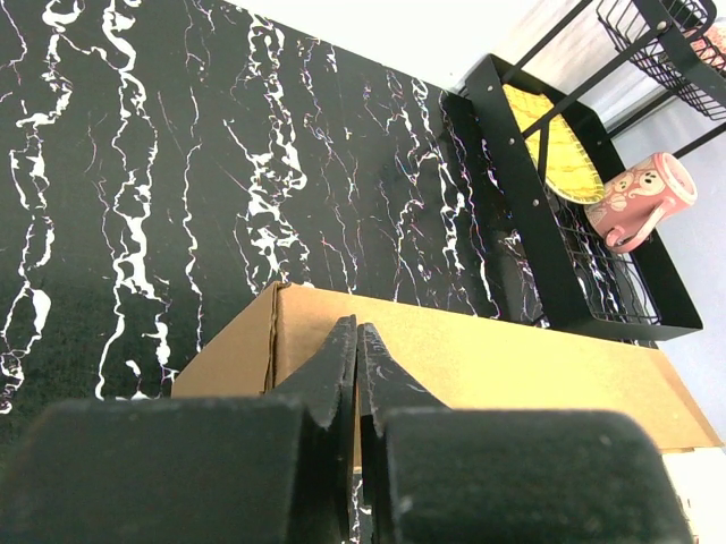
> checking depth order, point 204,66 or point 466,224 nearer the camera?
Between point 204,66 and point 466,224, the one that comes first in depth is point 204,66.
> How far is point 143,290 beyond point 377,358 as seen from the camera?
From the camera, point 143,290 is more distant than point 377,358 by 0.193 meters.
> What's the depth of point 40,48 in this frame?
The scene depth at point 40,48 is 0.327 meters.
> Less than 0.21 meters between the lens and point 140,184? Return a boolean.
false
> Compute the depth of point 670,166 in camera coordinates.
From where the picture was taken, point 670,166 is about 0.592 meters away.
